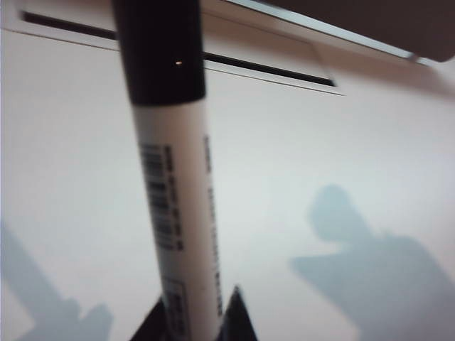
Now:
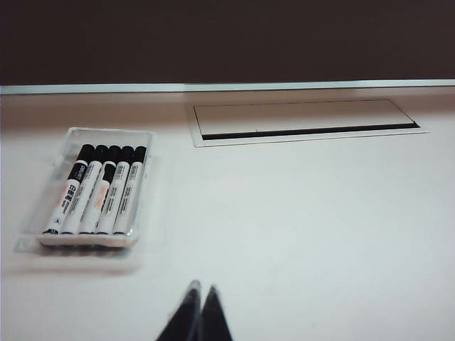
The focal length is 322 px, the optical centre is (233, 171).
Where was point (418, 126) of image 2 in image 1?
[334, 85]
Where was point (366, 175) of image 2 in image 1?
[262, 134]
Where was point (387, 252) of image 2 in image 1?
[263, 247]
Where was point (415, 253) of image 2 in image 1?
[296, 250]
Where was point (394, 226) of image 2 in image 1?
[279, 210]
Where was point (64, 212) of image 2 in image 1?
out of view
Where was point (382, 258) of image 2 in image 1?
[254, 256]
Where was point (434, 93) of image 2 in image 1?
[356, 51]
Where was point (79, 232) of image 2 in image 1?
out of view
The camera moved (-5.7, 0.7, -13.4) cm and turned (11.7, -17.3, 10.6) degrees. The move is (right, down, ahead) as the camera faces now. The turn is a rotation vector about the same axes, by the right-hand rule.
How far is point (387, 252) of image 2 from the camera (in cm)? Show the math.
Same point in image 1: (263, 247)
Lens distortion: small
With the camera's turn undone = (263, 247) rotated by (-11.7, 17.3, -10.6) degrees = (397, 314)
Shift in y = 314 - 252 = 62 px
Pixels from centre = 314 - 171 = 143 px
Depth = (focal length * move down - pixels from centre * move ahead) / shift = (322 * 0.7 - 143 * (-13.4)) / 62 = (225.4 - (-1916.2)) / 62 = 2141.6 / 62 = 34.5 cm
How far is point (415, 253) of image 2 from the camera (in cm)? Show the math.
Same point in image 1: (296, 250)
Lens distortion: small
With the camera's turn undone = (296, 250) rotated by (-11.7, 17.3, -10.6) degrees = (441, 314)
Shift in y = 314 - 253 = 61 px
Pixels from centre = 314 - 171 = 143 px
Depth = (focal length * move down - pixels from centre * move ahead) / shift = (322 * 0.7 - 143 * (-13.4)) / 61 = (225.4 - (-1916.2)) / 61 = 2141.6 / 61 = 35.1 cm
